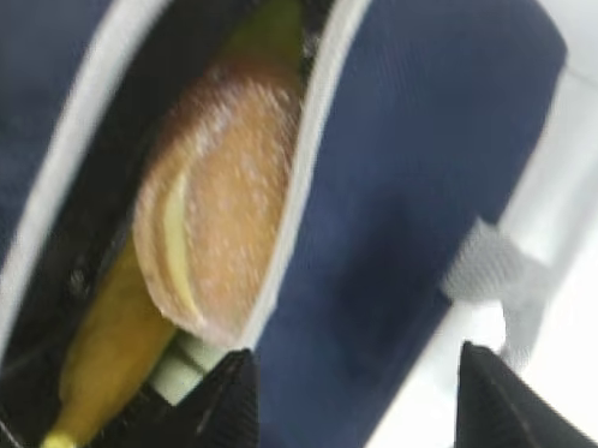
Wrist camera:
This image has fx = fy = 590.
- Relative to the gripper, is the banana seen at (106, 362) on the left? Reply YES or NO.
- YES
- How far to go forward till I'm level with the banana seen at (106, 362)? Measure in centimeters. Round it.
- around 11 cm
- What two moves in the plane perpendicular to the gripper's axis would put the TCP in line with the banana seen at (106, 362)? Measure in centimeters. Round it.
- left 10 cm, then down 6 cm
